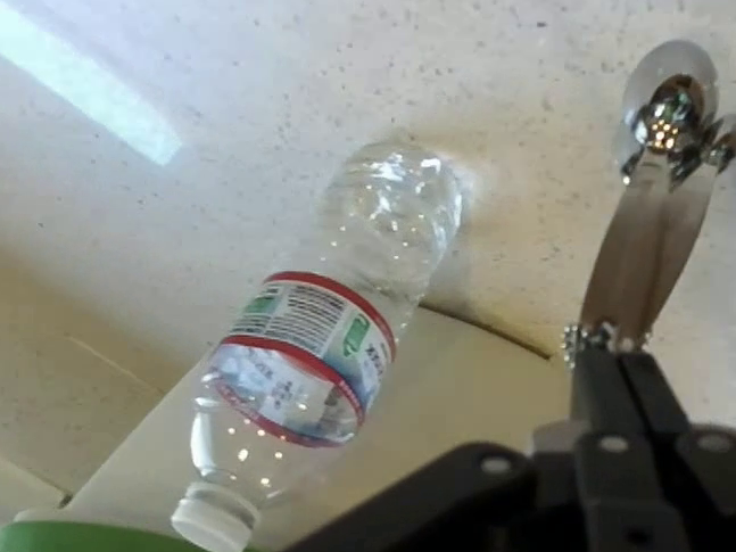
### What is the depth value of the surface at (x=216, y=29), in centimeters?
40.3 cm

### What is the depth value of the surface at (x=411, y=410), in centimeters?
42.0 cm

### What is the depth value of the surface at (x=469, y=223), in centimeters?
42.2 cm

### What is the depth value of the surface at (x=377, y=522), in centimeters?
10.5 cm

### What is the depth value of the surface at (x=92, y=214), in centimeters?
55.5 cm

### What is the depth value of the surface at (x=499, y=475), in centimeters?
11.4 cm

